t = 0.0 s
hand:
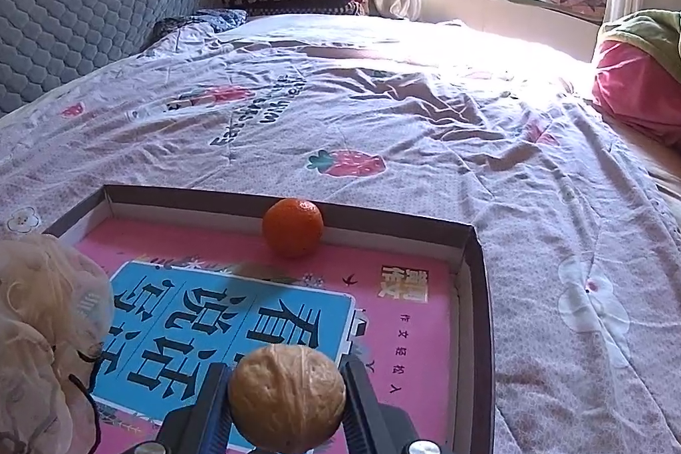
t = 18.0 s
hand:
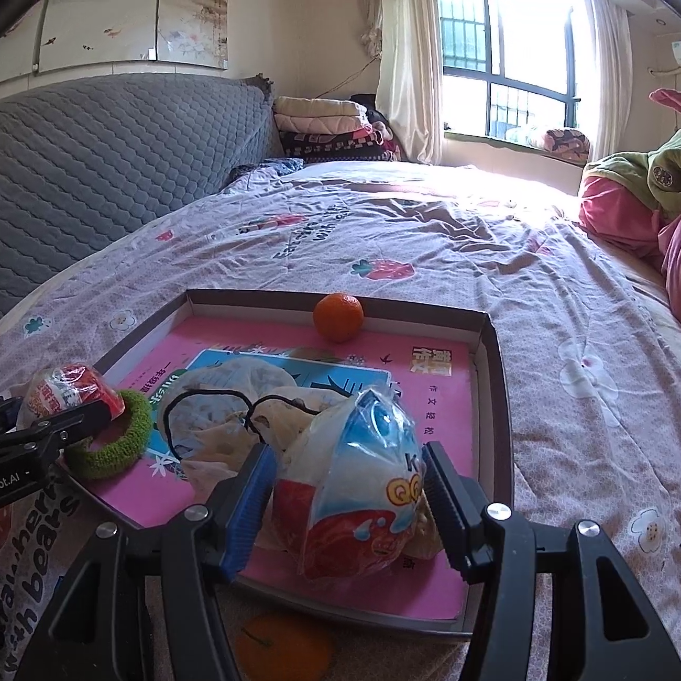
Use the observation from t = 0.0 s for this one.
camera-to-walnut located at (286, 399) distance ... 9.7 centimetres
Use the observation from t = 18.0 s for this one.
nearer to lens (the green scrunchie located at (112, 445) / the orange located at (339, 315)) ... the green scrunchie
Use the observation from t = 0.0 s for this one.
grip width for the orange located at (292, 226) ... 4.1 centimetres
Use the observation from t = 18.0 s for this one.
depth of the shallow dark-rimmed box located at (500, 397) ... 17.2 centimetres
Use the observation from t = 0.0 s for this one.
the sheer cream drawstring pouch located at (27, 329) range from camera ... 10.1 centimetres
